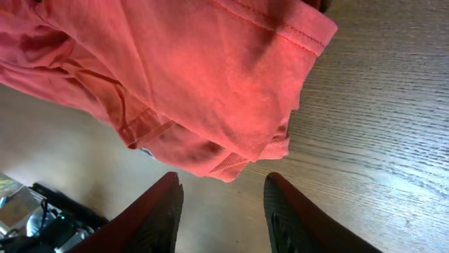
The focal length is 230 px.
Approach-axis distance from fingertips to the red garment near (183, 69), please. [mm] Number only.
69
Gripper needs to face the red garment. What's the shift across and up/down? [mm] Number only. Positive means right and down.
-24, -44
